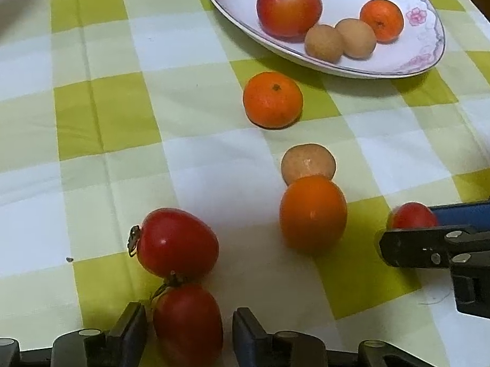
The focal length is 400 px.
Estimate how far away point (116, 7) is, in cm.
26.2
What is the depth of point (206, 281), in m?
0.182
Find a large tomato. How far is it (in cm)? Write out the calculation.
Location: (186, 316)
Opposite edges: (156, 335), (221, 319)
Size in pixels = √((221 - 156)² + (335 - 319)²) = 67 px
Real size ≈ 2.5 cm
Depth = focal length · real size / size in pixels = 400 · 2.5 / 67 = 14.9 cm
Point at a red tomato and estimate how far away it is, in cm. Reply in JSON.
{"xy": [290, 3], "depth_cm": 21.5}
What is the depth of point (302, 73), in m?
0.244
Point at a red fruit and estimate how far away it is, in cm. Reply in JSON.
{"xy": [411, 214], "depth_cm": 17.9}
